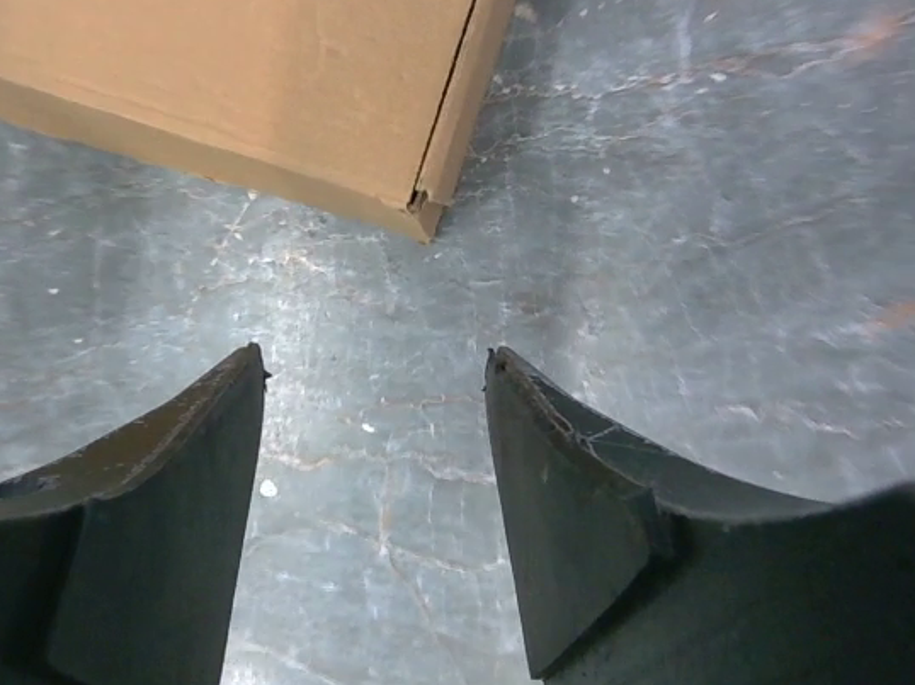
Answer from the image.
- Along the tool's pointing axis, how far past the tip is the cardboard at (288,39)?
(A) 11.5 centimeters
(B) 5.5 centimeters
- (A) 11.5 centimeters
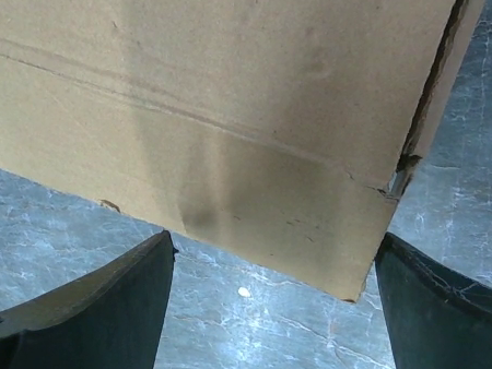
- Along the tool's pointing axis, how far past the tip is the cardboard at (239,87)?
- 1.2 centimeters
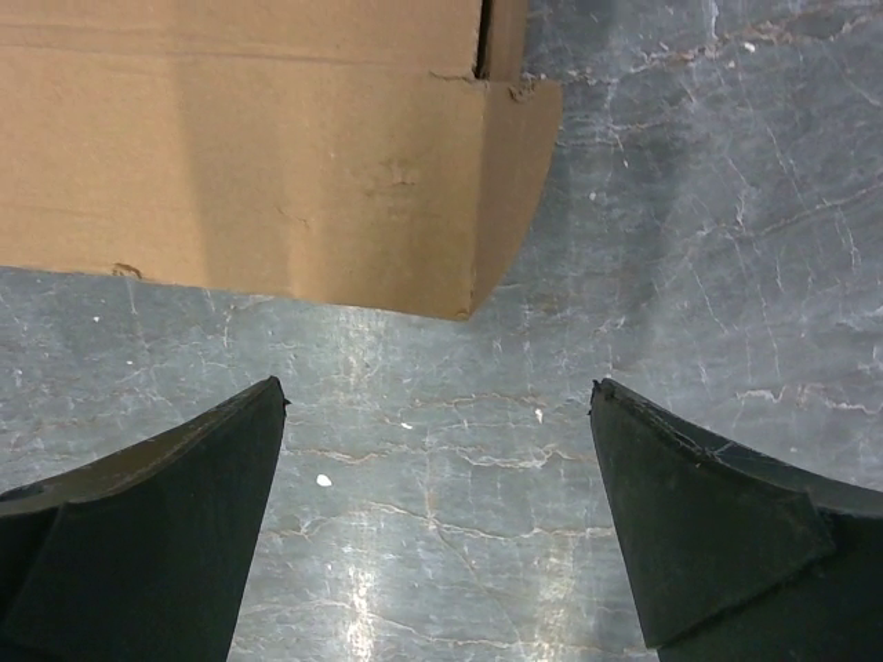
- Along the tool's pointing axis, how far past the tip is the cardboard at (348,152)?
(A) 2.3 centimeters
(B) 4.1 centimeters
(C) 7.1 centimeters
- (B) 4.1 centimeters
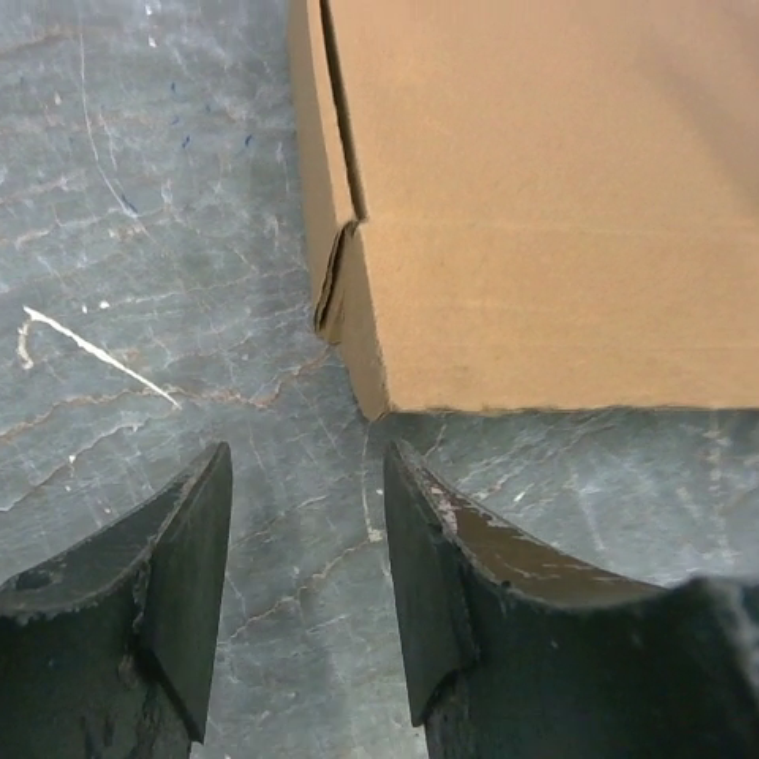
- Along the tool's pointing axis, how far past the tip is the cardboard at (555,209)?
(A) 4.1 centimeters
(B) 7.9 centimeters
- (B) 7.9 centimeters
